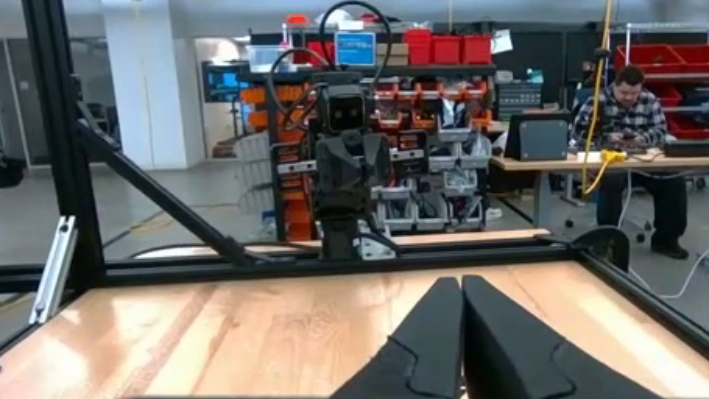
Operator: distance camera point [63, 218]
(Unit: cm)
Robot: About 72 centimeters.
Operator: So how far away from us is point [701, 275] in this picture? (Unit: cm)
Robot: About 268 centimeters.
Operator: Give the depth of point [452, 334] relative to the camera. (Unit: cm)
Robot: About 7 centimeters.
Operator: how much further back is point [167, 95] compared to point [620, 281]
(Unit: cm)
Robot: About 442 centimeters.
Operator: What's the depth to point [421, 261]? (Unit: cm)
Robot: About 75 centimeters.
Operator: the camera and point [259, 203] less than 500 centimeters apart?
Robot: Yes.
